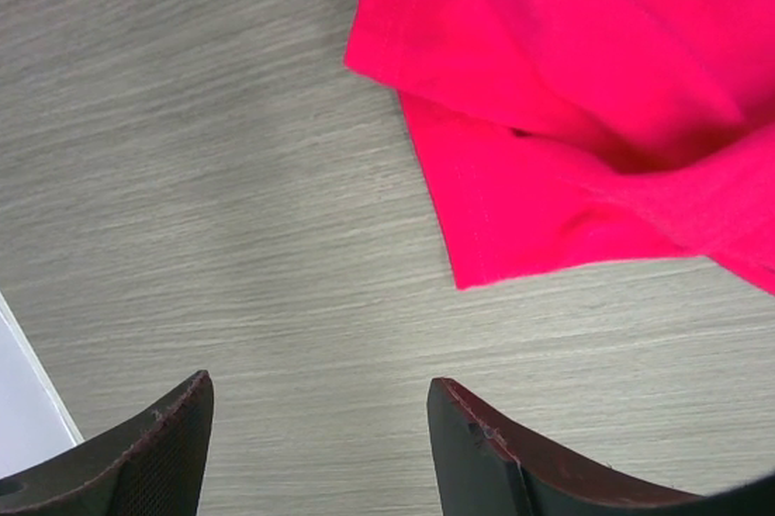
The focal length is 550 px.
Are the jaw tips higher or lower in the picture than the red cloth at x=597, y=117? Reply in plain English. In the picture, the jaw tips appear lower than the red cloth at x=597, y=117.
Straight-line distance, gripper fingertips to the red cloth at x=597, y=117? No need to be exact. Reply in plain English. It measures 16 centimetres.
